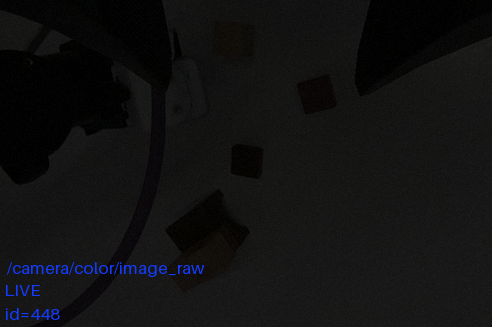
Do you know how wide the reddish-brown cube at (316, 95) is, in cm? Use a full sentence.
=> The reddish-brown cube at (316, 95) is approximately 3.0 cm in width.
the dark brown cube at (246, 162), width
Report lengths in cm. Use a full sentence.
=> In reality, the dark brown cube at (246, 162) is 3.1 cm wide.
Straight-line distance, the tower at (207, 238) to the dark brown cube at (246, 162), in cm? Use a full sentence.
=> The segment joining the tower at (207, 238) and the dark brown cube at (246, 162) has a length of 8.6 cm.
